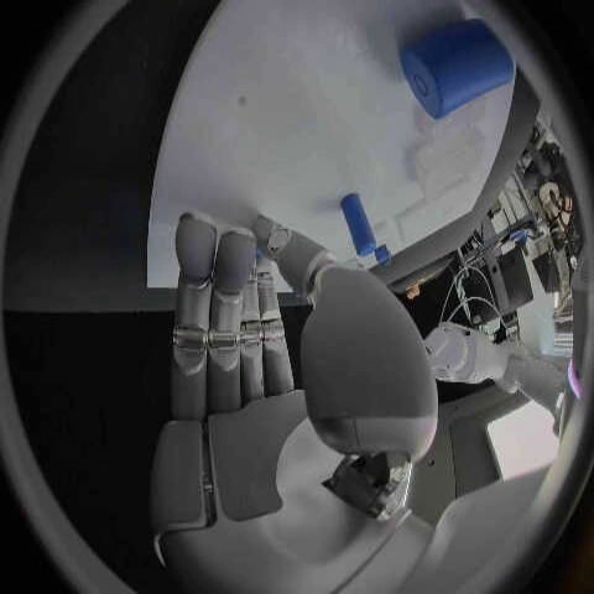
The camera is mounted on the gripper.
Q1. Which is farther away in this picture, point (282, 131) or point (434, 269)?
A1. Point (434, 269).

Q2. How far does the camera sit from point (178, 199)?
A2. Approximately 79 mm.

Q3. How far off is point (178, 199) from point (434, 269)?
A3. Approximately 1489 mm.

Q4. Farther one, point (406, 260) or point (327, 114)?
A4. Point (406, 260).

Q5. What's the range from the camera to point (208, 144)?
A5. Approximately 60 mm.

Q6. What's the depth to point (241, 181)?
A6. Approximately 88 mm.

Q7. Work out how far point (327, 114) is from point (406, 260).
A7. Approximately 467 mm.

